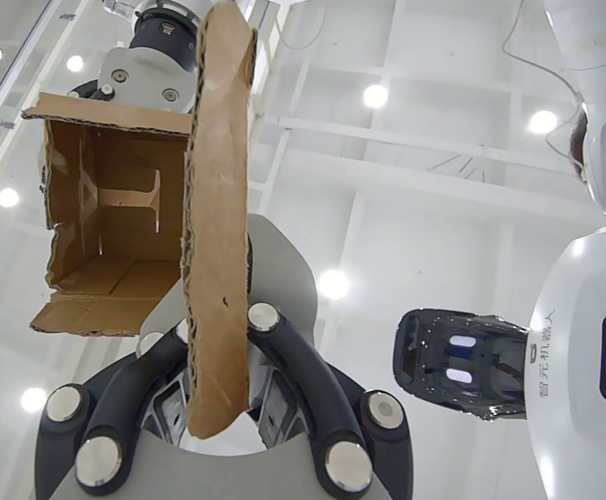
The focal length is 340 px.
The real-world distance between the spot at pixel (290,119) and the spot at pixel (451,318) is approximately 3.79 m.
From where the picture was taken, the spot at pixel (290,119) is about 3.96 m away.
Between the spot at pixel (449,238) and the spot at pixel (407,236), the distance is 0.44 m.
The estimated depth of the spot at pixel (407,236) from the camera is 3.82 m.
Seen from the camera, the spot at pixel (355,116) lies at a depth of 4.04 m.
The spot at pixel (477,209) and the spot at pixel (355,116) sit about 1.70 m from each other.
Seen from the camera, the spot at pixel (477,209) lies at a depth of 3.90 m.
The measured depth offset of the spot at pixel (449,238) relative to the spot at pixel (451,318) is 3.27 m.
